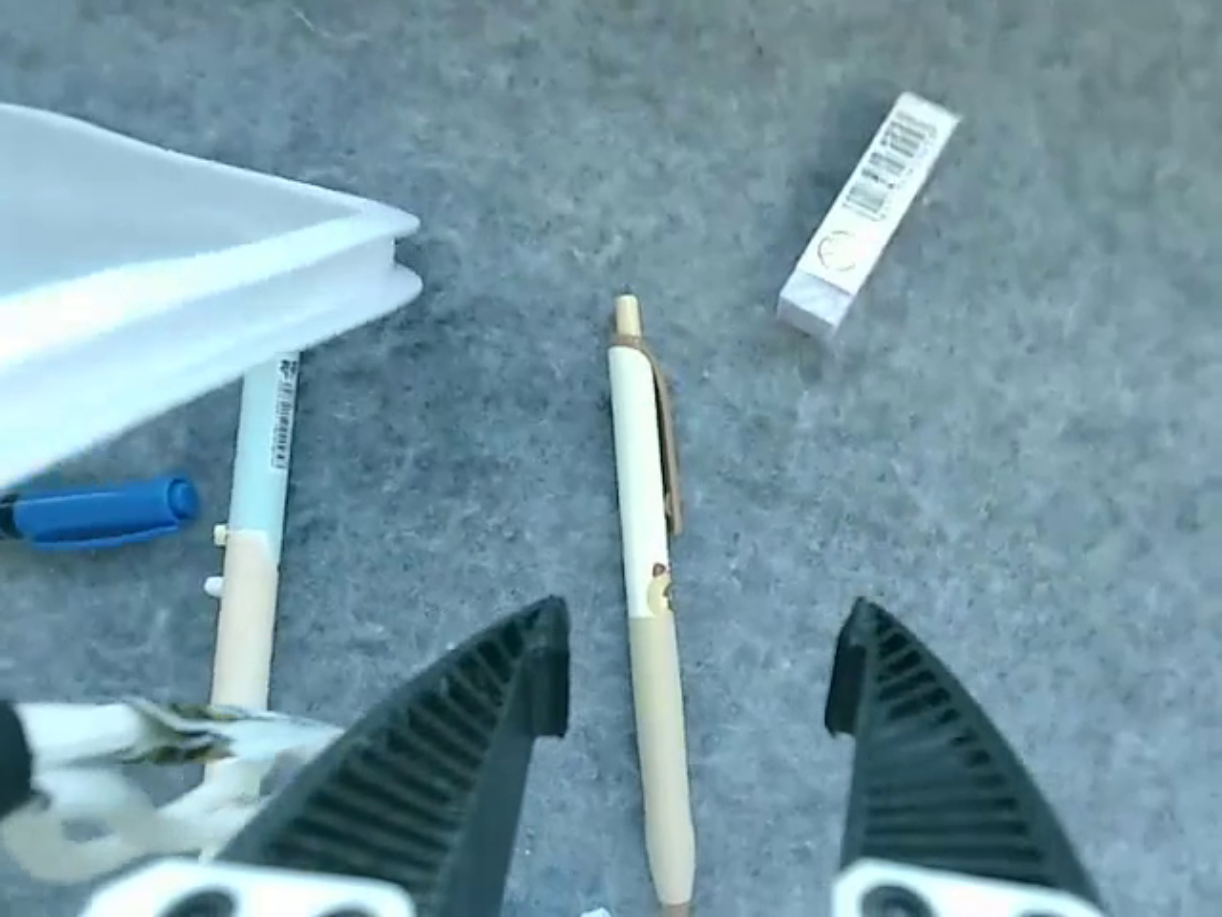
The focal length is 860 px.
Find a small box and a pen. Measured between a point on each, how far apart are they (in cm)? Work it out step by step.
Small box: pixel (867, 186), depth ≈ 19.8 cm
Pen: pixel (638, 575), depth ≈ 19.6 cm
Gap across the image ≈ 10.4 cm
Depth gap = 19.8 − 19.6 = 0.2 cm
Distance = √(gap across the image² + depth gap²) = √(10.4² + 0.2²) = 10.4 cm
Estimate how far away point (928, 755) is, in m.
0.094
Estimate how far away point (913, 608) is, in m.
0.200
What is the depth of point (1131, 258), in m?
0.210
